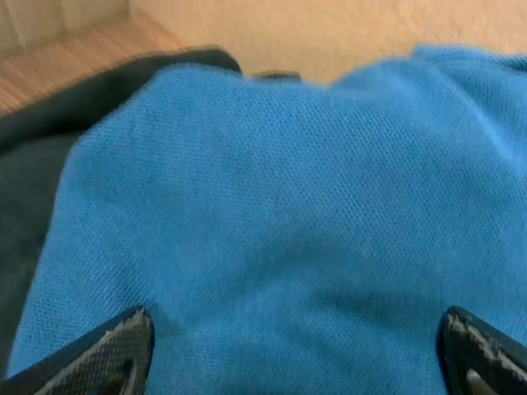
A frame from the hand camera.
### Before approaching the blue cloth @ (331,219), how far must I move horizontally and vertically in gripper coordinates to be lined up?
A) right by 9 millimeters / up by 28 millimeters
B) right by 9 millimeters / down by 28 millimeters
A

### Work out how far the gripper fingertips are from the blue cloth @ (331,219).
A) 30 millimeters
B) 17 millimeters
A

